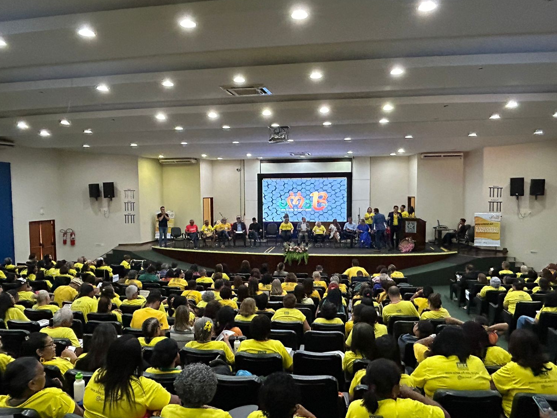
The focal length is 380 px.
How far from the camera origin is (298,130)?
418 inches

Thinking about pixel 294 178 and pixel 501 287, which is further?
pixel 294 178

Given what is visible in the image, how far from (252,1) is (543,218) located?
12390 mm

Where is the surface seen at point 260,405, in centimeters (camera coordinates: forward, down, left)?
(205, 107, 10)

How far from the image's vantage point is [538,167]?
1226 cm

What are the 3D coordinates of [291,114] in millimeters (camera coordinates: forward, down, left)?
(8441, -2111, -299)

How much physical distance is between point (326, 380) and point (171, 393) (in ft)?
3.69

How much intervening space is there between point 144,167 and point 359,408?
15.6m

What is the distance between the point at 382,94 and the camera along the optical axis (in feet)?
24.2

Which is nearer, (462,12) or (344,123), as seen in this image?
(462,12)

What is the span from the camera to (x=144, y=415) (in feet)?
7.37

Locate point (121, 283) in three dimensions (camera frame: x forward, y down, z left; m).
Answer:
(7.97, 1.58, 3.32)

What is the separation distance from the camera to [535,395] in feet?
7.69

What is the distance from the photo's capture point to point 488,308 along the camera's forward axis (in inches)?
272

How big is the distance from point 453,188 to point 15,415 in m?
16.2

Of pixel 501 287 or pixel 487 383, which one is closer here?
pixel 487 383

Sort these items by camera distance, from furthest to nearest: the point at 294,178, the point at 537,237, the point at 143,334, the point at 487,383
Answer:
the point at 294,178 → the point at 537,237 → the point at 143,334 → the point at 487,383

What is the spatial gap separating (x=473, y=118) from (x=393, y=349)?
767 cm

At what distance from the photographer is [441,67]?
5419mm

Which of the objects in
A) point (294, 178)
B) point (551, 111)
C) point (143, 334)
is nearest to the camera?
point (143, 334)

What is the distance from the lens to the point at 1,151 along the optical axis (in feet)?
40.9

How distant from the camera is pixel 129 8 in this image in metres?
4.13

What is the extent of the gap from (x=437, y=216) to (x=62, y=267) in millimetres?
13666
